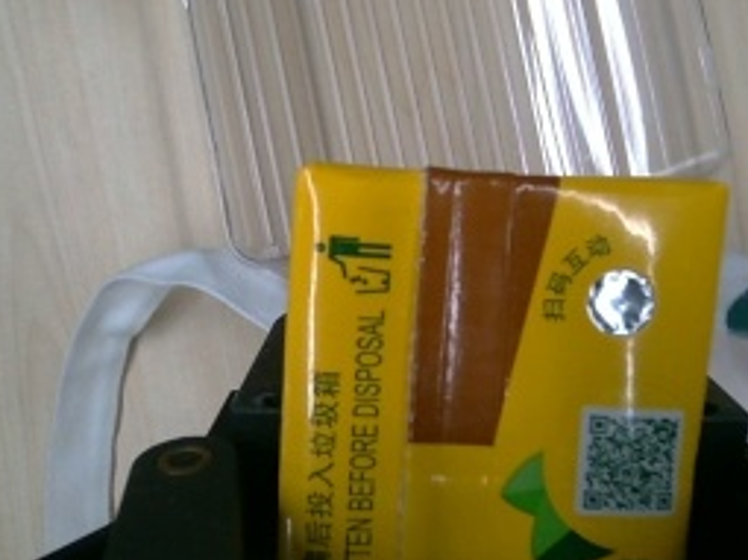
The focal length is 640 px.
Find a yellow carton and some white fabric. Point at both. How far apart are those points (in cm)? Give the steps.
Yellow carton: pixel (503, 300), depth ≈ 6.7 cm
White fabric: pixel (242, 282), depth ≈ 20.6 cm
Difference across the image ≈ 6.1 cm
Depth difference = 20.6 - 6.7 = 13.9 cm
Distance = sqrt(difference across the image^2 + depth difference^2) = sqrt(6.1^2 + 13.9^2) = 15.2 cm
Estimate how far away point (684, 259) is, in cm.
6.7
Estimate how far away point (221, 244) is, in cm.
25.6
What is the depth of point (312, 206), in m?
0.067
